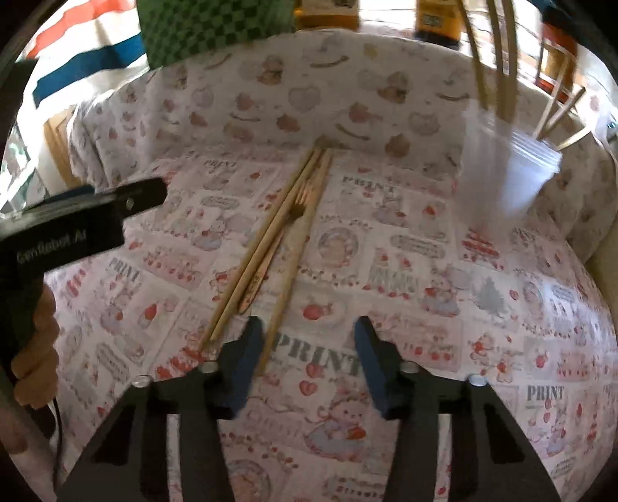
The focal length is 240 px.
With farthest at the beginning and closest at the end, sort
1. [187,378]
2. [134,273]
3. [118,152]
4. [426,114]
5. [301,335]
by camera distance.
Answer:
1. [118,152]
2. [426,114]
3. [134,273]
4. [301,335]
5. [187,378]

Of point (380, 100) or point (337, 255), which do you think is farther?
point (380, 100)

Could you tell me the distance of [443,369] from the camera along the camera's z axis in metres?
0.109

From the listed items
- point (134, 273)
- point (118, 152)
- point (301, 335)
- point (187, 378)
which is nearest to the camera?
point (187, 378)

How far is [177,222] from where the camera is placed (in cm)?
19.2

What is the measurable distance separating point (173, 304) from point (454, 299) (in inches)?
7.43

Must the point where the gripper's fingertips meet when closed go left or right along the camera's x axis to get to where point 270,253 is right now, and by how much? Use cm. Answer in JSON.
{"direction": "left", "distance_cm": 2.8}

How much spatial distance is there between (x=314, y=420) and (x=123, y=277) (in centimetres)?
18.2

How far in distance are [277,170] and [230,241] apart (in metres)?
0.104

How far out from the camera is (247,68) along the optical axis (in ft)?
0.632

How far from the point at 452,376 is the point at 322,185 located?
0.612 feet

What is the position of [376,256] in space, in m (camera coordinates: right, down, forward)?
(0.047, -0.003, 0.161)

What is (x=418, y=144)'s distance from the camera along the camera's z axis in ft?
0.734

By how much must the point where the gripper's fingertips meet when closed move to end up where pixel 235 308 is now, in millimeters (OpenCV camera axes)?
(-46, -7, 10)

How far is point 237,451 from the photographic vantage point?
0.086 m

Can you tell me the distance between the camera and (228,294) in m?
0.145

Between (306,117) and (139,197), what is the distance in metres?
0.206

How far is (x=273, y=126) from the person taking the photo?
0.826 feet

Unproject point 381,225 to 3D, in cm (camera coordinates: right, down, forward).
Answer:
(5.7, -2.8, 18.0)

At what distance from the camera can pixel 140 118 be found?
0.868 feet

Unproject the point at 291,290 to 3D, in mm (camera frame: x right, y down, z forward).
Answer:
(-11, 19, 146)

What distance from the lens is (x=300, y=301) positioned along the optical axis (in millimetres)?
141

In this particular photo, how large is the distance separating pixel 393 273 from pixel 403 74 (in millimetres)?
197

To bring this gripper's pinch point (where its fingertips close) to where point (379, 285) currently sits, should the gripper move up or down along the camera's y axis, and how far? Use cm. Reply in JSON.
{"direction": "up", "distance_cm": 2.0}

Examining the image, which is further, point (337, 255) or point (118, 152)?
point (118, 152)

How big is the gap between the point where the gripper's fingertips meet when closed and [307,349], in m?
0.014
